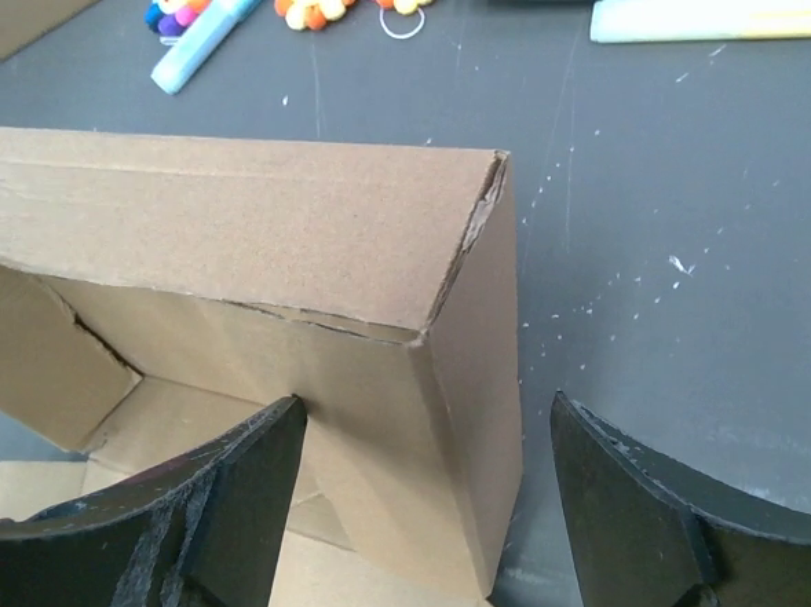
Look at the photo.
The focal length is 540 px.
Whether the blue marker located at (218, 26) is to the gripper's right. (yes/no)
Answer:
no
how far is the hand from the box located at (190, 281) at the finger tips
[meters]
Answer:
0.07 meters
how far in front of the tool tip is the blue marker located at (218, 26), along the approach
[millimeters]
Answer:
331 millimeters
